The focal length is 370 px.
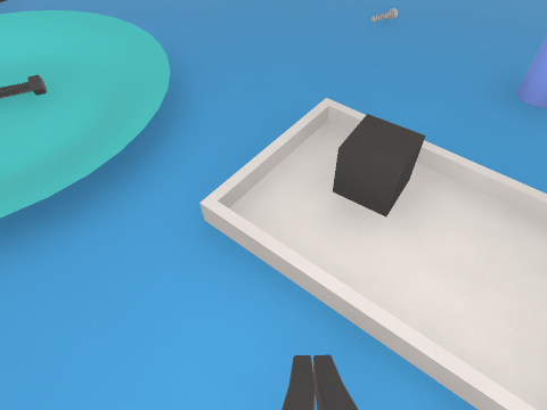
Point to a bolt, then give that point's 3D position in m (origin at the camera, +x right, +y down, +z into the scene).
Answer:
[15,90], at (-0.199, -0.089, 0.298)

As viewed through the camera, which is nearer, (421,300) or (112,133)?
(421,300)

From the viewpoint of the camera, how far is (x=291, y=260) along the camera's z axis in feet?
0.614

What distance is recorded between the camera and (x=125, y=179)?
25.0cm

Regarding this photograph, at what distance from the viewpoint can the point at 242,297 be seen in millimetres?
193

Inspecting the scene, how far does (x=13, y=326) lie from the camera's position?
7.41 inches

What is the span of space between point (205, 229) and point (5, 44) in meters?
0.285

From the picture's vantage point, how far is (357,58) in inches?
13.35

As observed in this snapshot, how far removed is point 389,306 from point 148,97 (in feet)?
0.714

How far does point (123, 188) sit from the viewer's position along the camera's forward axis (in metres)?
0.244

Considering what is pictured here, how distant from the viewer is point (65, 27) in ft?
1.161

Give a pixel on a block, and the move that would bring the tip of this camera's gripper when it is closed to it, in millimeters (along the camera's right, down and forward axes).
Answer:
(376, 163), offset (39, -90, 43)

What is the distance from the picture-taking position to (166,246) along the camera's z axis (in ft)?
0.705

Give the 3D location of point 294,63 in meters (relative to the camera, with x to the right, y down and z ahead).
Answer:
(0.019, -0.128, 0.336)

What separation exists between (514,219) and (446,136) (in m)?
0.081

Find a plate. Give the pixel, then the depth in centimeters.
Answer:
(30, 129), 27.9 centimeters

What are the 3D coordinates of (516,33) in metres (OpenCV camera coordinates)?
(0.244, -0.172, 0.363)

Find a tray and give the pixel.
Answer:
(448, 268)

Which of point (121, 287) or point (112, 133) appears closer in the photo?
point (121, 287)

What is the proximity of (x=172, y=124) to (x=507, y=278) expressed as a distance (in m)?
0.241
